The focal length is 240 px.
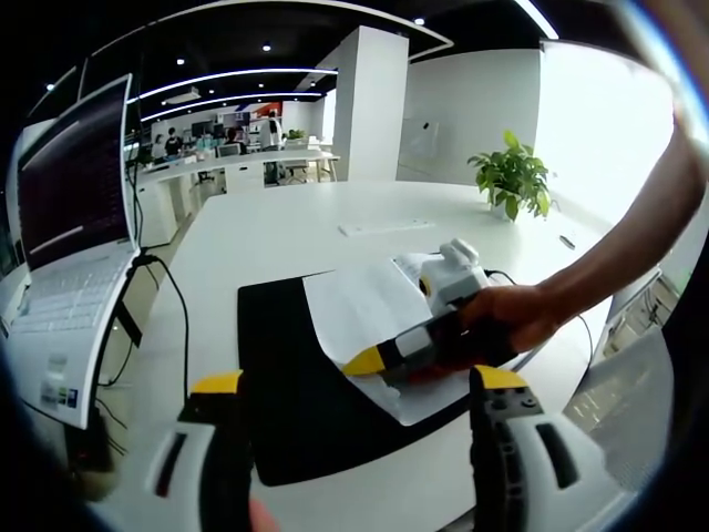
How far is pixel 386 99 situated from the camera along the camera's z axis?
2.397 meters

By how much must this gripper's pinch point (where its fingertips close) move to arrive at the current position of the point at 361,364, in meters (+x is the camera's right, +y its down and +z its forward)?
(0.000, 0.045, 0.116)

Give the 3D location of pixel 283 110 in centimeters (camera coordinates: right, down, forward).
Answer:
(-229.2, -471.8, 569.9)

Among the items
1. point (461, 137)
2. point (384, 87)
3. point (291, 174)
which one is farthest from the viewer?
point (291, 174)

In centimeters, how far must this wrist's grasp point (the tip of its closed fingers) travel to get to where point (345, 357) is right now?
16.8

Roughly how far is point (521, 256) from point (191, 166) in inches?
122.99

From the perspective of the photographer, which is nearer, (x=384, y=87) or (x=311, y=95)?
(x=384, y=87)

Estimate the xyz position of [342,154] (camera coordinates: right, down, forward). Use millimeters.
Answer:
(-205, -1451, 2813)

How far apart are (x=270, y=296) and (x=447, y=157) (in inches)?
126.24

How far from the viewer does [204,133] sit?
3881mm

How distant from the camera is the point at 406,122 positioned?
3186 mm

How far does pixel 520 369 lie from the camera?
0.817 ft

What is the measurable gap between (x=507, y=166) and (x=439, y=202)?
34.5cm

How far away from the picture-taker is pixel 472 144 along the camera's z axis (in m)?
2.416

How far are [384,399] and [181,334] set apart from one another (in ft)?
0.993

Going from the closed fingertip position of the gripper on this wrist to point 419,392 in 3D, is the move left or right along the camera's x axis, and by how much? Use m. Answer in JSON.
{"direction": "right", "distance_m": 0.065}

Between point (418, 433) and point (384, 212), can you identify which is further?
point (384, 212)

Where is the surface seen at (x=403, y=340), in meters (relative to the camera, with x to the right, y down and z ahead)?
(0.044, 0.074, 0.219)

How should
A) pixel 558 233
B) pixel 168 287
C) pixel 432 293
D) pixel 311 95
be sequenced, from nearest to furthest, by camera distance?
pixel 432 293
pixel 168 287
pixel 558 233
pixel 311 95

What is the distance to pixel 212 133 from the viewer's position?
397.9 cm

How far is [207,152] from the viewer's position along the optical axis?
3649mm

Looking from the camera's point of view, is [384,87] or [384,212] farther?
[384,87]

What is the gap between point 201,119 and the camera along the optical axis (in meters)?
4.314

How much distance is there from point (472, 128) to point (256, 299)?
10.215 feet

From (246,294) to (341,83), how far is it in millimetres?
3180

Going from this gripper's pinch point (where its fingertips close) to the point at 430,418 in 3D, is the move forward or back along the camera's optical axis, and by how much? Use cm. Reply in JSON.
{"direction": "forward", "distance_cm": 8.9}

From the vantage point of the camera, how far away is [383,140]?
2.733m
